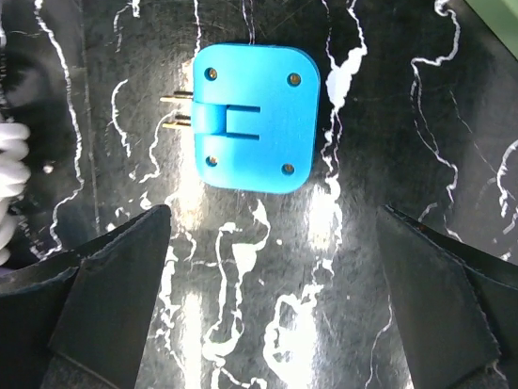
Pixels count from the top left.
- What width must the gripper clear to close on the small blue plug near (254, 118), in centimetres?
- 5.7 centimetres
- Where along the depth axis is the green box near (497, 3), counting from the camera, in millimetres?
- 126 millimetres
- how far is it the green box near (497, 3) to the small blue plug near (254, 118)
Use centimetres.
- 9.9 centimetres
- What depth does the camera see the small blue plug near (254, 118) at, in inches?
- 6.3 inches
